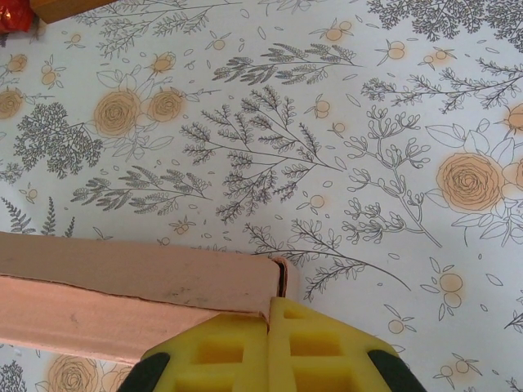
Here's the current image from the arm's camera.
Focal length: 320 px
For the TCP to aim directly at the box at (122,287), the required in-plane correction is five centimetres left and zero centimetres up.
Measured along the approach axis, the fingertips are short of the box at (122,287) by one centimetre.
